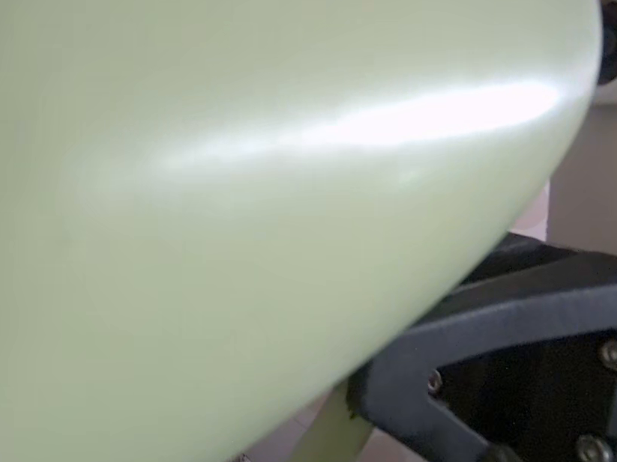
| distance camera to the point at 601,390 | 0.120 m. |
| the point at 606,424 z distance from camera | 0.118 m. |
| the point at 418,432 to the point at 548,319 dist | 0.036 m. |
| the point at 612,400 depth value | 0.118 m. |
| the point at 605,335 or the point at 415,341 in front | The point at 415,341. |
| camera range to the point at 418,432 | 0.103 m. |
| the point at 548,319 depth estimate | 0.110 m. |
